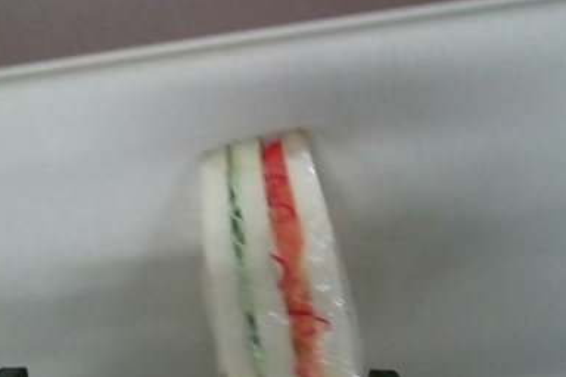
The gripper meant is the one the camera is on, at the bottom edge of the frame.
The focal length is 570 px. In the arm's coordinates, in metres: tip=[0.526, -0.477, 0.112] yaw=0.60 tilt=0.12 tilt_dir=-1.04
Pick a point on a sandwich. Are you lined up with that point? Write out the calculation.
Sandwich: pixel (279, 335)
Where the gripper would land: (212, 299)
Gap right in the image ≈ 0.023 m
Gap up in the image ≈ -0.010 m
Image right, in the arm's axes = (cos(yaw), sin(yaw)) = (cos(0.60), sin(0.60)) = (0.825, 0.565)
Image up, in the arm's axes = (-sin(yaw), cos(yaw)) = (-0.565, 0.825)
Move = gap right × image right + gap up × image up = 0.023 × (0.825, 0.565) + (-0.010) × (-0.565, 0.825) = (0.025, 0.005) m
Goal = tip + move = (0.526, -0.477) + (0.025, 0.005) = (0.551, -0.472) m
Length of the move = √(0.025² + 0.005²) = 0.025 m
Lined up (within 0.02 m)? 0.025 ≥ 0.02, so no
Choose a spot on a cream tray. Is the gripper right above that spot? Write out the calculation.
Cream tray: pixel (37, 170)
Where the gripper would land: (212, 299)
Gap right in the image ≈ -0.082 m
Gap up in the image ≈ 0.034 m
Image right, in the arm's axes = (cos(yaw), sin(yaw)) = (cos(0.60), sin(0.60)) = (0.825, 0.565)
Image up, in the arm's axes = (-sin(yaw), cos(yaw)) = (-0.565, 0.825)
Move = gap right × image right + gap up × image up = -0.082 × (0.825, 0.565) + 0.034 × (-0.565, 0.825) = (-0.087, -0.018) m
Goal = tip + move = (0.526, -0.477) + (-0.087, -0.018) = (0.439, -0.495) m
Length of the move = √((-0.087)² + (-0.018)²) = 0.089 m
Lined up (within 0.02 m)? 0.089 ≥ 0.02, so no
